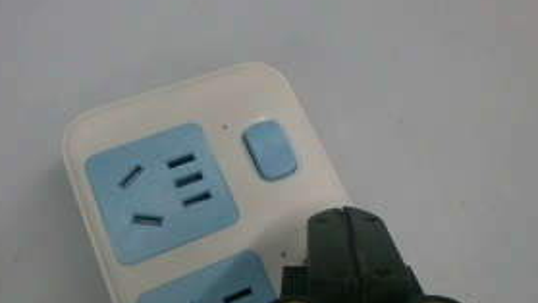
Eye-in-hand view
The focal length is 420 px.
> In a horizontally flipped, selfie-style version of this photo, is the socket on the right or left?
right
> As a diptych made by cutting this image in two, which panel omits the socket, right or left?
right
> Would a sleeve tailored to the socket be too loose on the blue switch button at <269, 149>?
yes
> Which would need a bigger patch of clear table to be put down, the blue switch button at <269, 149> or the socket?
the socket
